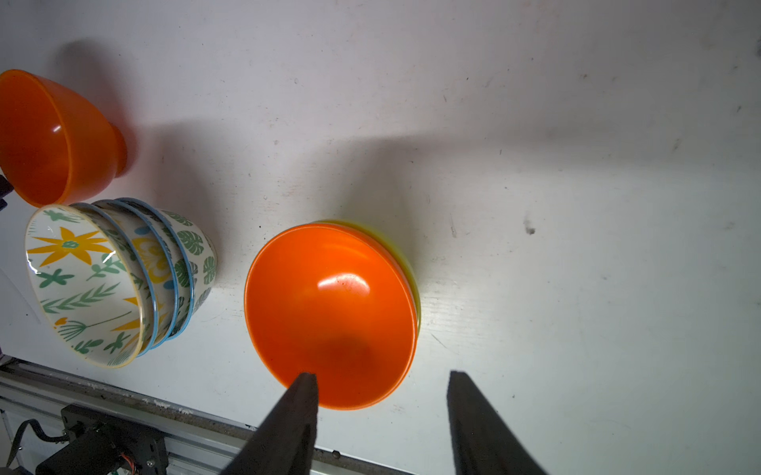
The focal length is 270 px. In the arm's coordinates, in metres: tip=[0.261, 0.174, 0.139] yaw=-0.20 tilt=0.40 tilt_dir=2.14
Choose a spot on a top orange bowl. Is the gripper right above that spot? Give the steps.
Top orange bowl: at (331, 315)
Going straight down, the gripper lands at: (411, 313)
Offset right in the image ≈ -0.069 m
Offset up in the image ≈ -0.029 m
Image right, in the arm's axes = (cos(yaw), sin(yaw)) = (cos(-0.20), sin(-0.20)) = (0.980, -0.199)
Image up, in the arm's axes = (-sin(yaw), cos(yaw)) = (0.199, 0.980)
Move = offset right × image right + offset up × image up = -0.069 × (0.980, -0.199) + (-0.029) × (0.199, 0.980) = (-0.073, -0.015) m
Goal = tip + move = (0.261, 0.174) + (-0.073, -0.015) = (0.188, 0.159) m
Distance to move = √((-0.073)² + (-0.015)²) = 0.075 m
Lined up (within 0.02 m)? 0.075 ≥ 0.02, so no
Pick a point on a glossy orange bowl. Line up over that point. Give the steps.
Glossy orange bowl: at (88, 145)
Going straight down, the gripper lands at: (411, 313)
Offset right in the image ≈ -0.294 m
Offset up in the image ≈ 0.096 m
Image right, in the arm's axes = (cos(yaw), sin(yaw)) = (cos(-0.20), sin(-0.20)) = (0.980, -0.199)
Image up, in the arm's axes = (-sin(yaw), cos(yaw)) = (0.199, 0.980)
Move = offset right × image right + offset up × image up = -0.294 × (0.980, -0.199) + 0.096 × (0.199, 0.980) = (-0.269, 0.153) m
Goal = tip + move = (0.261, 0.174) + (-0.269, 0.153) = (-0.008, 0.327) m
Distance to move = √((-0.269)² + 0.153²) = 0.309 m
Already lined up (within 0.02 m)? 0.309 ≥ 0.02, so no
